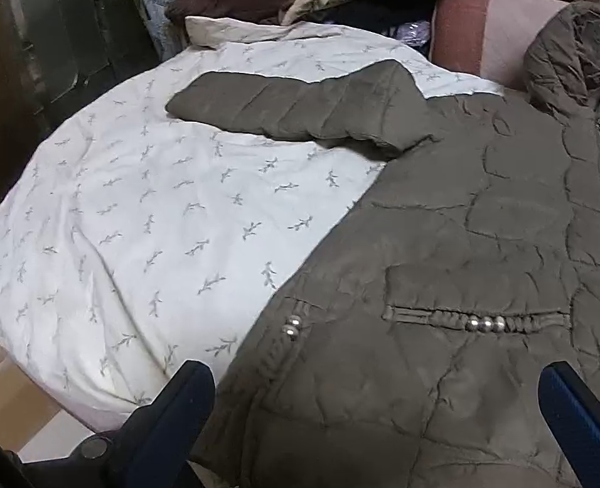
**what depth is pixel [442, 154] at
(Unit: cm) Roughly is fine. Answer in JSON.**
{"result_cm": 38}

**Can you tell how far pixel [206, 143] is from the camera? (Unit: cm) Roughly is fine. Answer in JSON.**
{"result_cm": 49}

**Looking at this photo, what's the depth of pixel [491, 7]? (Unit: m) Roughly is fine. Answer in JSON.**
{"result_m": 0.55}

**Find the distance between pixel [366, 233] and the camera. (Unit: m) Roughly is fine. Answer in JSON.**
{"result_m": 0.31}

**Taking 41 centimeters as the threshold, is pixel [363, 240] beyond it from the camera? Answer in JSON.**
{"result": false}

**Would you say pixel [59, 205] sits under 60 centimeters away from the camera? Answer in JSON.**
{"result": true}

